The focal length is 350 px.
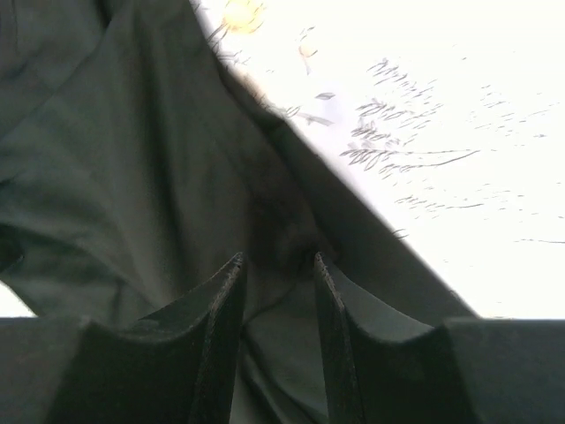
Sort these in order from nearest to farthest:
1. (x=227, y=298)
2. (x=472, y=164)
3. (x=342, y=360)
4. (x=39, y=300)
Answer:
(x=342, y=360) < (x=227, y=298) < (x=472, y=164) < (x=39, y=300)

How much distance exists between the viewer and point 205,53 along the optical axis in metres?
0.147

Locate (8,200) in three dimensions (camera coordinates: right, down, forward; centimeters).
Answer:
(-16.6, -0.9, 20.7)

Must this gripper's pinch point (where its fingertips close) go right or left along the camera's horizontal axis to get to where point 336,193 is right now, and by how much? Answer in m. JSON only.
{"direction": "right", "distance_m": 0.025}

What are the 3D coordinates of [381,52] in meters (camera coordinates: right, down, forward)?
(0.037, -0.061, 0.129)

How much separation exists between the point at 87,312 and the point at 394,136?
0.209 m

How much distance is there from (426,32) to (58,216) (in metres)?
0.207

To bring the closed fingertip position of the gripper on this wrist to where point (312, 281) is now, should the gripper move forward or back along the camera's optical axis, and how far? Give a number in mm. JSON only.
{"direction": "forward", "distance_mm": 20}

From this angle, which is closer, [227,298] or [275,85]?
[227,298]

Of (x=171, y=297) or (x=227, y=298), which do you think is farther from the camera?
(x=171, y=297)

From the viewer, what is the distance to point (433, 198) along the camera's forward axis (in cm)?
14.2

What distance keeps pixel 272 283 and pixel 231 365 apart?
0.233 feet

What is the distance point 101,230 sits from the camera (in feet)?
0.627

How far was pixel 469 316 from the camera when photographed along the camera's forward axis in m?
0.151

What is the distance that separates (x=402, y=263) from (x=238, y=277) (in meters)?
0.074

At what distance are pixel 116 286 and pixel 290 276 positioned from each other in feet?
0.357

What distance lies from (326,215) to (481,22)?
9.0cm

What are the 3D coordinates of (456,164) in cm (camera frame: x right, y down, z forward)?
(6.8, -2.0, 13.5)

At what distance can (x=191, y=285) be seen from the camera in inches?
7.17

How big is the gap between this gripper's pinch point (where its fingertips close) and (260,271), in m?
0.026

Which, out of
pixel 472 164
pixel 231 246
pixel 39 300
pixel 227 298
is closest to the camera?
pixel 227 298

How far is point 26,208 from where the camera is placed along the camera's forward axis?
0.669ft

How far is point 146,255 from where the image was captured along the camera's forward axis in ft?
0.590

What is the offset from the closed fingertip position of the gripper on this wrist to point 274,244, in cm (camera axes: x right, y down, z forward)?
(-0.3, -0.6, 1.7)

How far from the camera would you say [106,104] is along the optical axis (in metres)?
0.163

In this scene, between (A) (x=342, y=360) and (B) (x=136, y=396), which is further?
(A) (x=342, y=360)

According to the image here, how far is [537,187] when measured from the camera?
0.130 metres
